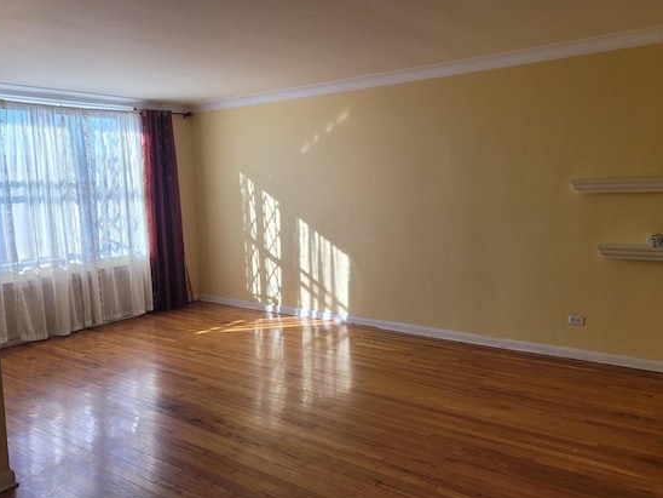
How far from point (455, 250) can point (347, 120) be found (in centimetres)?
165

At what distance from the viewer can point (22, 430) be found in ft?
10.8

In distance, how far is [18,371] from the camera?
4372mm

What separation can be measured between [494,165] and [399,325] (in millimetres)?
1738

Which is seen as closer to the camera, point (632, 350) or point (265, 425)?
point (265, 425)

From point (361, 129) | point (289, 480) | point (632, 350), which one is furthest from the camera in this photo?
point (361, 129)

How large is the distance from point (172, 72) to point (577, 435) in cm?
395

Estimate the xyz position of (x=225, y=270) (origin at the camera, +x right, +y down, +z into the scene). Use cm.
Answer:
(-130, 27, 665)

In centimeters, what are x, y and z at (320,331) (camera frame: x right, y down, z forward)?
(-11, 81, 538)

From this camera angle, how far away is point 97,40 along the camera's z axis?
3483mm

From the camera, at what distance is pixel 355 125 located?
209 inches

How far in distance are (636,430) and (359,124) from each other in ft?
11.2

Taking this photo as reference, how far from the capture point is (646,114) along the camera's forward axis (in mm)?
3913

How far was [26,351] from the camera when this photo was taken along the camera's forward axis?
193 inches

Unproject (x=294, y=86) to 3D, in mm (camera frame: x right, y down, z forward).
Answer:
(-372, -1630, 5468)

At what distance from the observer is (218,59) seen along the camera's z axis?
4141mm

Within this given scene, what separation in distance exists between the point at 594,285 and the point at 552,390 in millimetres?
979

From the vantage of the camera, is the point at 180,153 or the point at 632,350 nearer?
the point at 632,350

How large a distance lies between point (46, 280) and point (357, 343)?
10.2ft

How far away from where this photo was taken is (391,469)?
110 inches

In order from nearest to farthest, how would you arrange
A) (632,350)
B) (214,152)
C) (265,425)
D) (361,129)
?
(265,425) < (632,350) < (361,129) < (214,152)

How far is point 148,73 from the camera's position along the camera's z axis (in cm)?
454

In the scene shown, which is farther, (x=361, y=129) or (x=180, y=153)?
(x=180, y=153)
